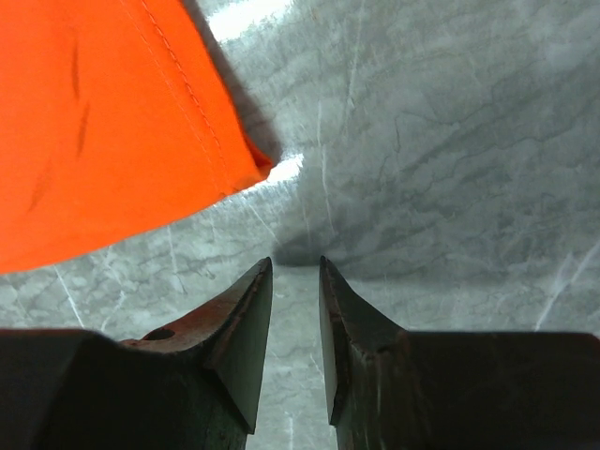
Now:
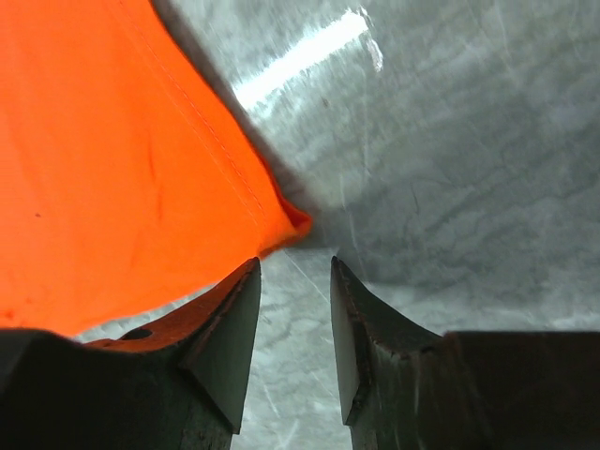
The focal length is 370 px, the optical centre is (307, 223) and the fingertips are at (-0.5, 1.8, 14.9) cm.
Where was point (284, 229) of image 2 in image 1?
[245, 169]
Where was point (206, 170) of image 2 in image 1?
[153, 89]
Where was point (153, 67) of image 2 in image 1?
out of view
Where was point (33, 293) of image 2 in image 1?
out of view
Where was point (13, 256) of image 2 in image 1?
out of view
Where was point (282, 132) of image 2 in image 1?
[258, 47]
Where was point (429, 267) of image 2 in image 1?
[400, 212]
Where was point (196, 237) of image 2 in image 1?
[130, 174]
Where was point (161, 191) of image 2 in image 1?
[86, 115]
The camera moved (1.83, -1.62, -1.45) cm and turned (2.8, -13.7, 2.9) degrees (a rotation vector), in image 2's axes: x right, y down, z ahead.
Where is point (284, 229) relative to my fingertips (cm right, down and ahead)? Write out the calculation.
Same point in image 1: (245, 169)
Lens distortion: small
With the camera's turn undone = (245, 169) rotated by (-2.8, 13.7, -2.9) degrees = (332, 189)
Shift in x = 332 − 284 = 48 px
Pixels from centre = 332 − 307 = 25 px
Depth = (focal length × move right − pixels from centre × move ahead) / shift = (370 × 1.83 − 25 × (-1.45)) / 48 = (677.1 − (-36.25)) / 48 = 713.35 / 48 = 14.9 cm
Right of the camera = (x − centre x) × depth / focal length = (284 − 307) × 14.9 / 370 = -0.9 cm
Down from the camera = (y − centre y) × depth / focal length = (229 − 223) × 14.9 / 370 = 0.2 cm
Offset = (right, down, depth) − fingertips = (-0.9, 0.2, 14.9) − (-0.5, 1.8, 14.9) = (-0.4, -1.6, 0.0) cm
Between the fingers? maybe
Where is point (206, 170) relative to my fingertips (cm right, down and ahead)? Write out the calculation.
Same point in image 1: (153, 89)
Lens distortion: small
With the camera's turn undone = (153, 89) rotated by (-2.8, 13.7, -2.9) degrees = (245, 122)
Shift in y = 122 − 170 = -48 px
Pixels from centre = 122 − 223 = -101 px
Depth = (focal length × move down − pixels from centre × move ahead) / shift = (370 × (-1.62) − (-101) × (-1.45)) / (-48) = (-599.4 − 146.45) / (-48) = -745.85 / (-48) = 15.5 cm
Right of the camera = (x − centre x) × depth / focal length = (206 − 307) × 15.5 / 370 = -4.2 cm
Down from the camera = (y − centre y) × depth / focal length = (170 − 223) × 15.5 / 370 = -2.2 cm
Offset = (right, down, depth) − fingertips = (-4.2, -2.2, 15.5) − (-0.5, 1.8, 14.9) = (-3.7, -4.0, 0.6) cm
Between the fingers? no
